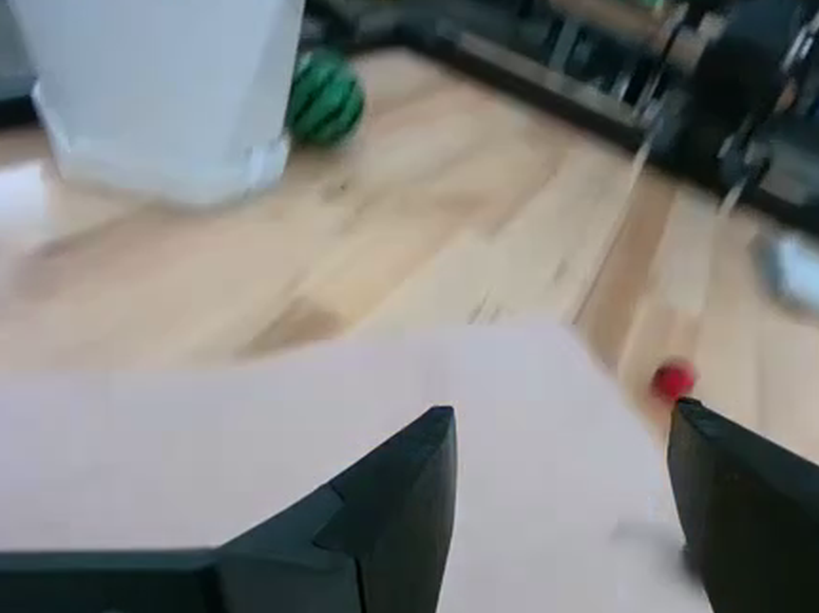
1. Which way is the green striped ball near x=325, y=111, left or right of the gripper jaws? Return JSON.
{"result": "left"}
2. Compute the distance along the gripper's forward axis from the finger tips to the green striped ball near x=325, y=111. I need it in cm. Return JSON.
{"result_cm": 35.0}
